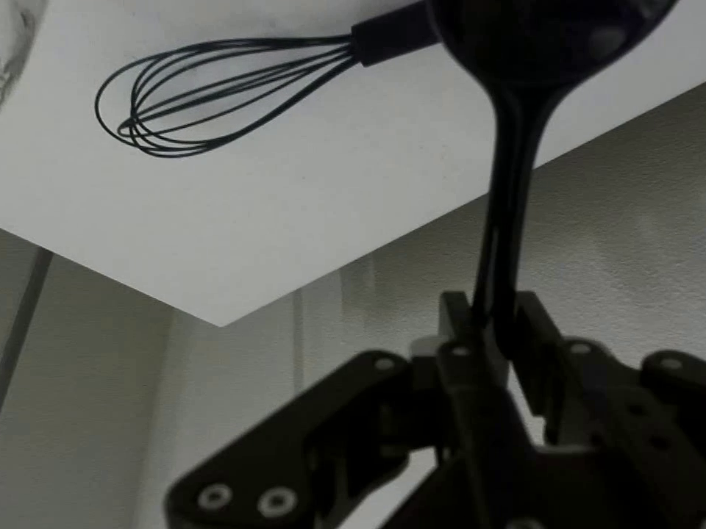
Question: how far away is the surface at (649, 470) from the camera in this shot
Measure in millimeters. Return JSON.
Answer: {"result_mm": 77}

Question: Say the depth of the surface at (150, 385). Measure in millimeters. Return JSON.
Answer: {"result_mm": 987}

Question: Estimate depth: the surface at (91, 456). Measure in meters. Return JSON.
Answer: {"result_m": 0.87}

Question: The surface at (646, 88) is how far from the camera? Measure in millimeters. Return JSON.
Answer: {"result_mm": 327}

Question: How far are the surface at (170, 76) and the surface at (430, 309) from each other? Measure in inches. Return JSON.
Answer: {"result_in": 17}

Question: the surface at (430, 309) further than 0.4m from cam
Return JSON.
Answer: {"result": true}

